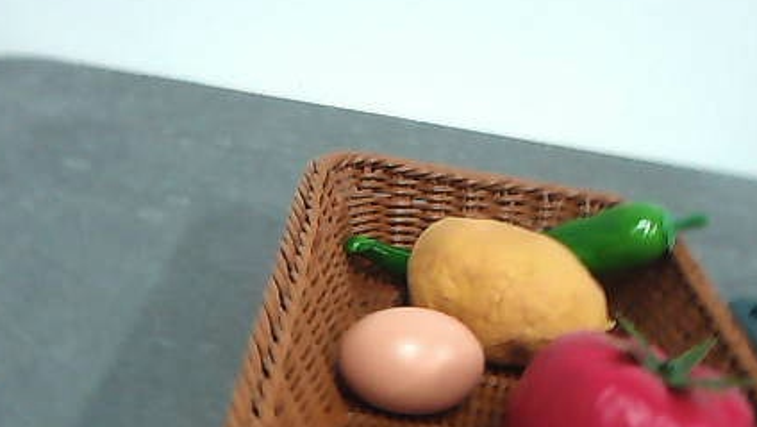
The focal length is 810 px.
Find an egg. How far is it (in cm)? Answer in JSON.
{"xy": [409, 360], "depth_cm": 31.2}
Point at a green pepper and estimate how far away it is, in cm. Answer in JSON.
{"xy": [618, 234], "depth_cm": 39.8}
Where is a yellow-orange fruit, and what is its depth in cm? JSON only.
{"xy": [506, 286], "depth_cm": 34.5}
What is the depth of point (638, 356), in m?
0.267
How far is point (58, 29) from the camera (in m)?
0.668
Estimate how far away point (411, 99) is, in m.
0.711
